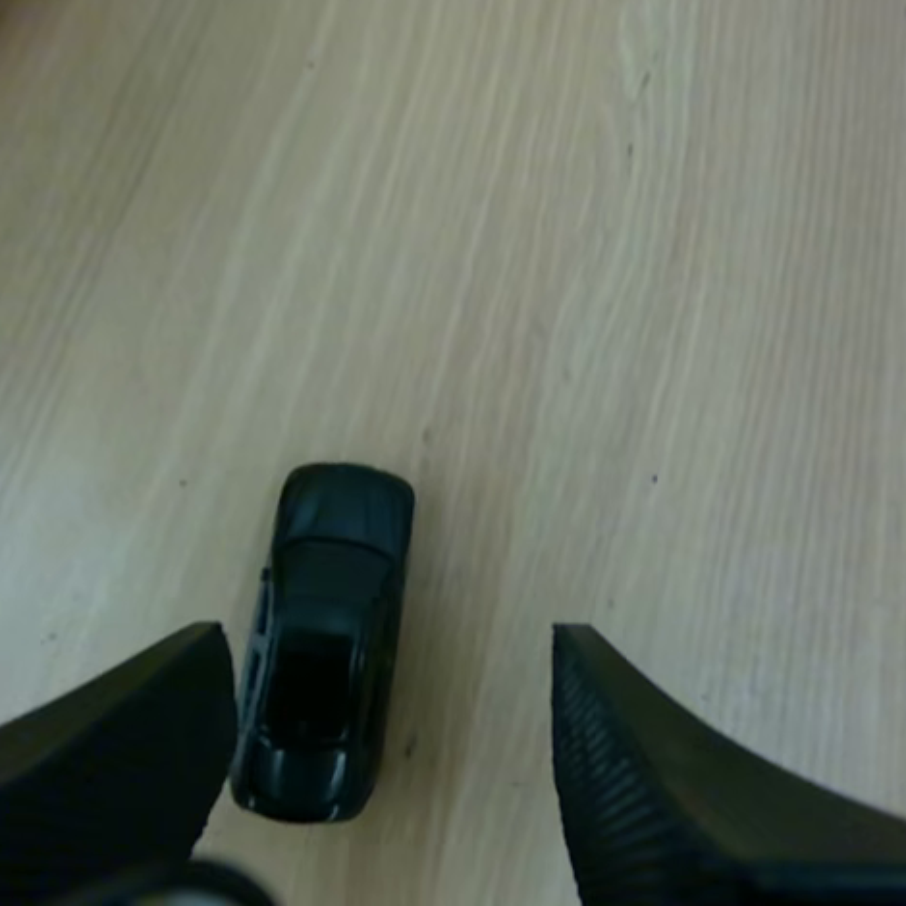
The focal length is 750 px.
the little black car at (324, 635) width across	2.6 centimeters
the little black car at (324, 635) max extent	6.6 centimeters
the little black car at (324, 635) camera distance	13.3 centimeters
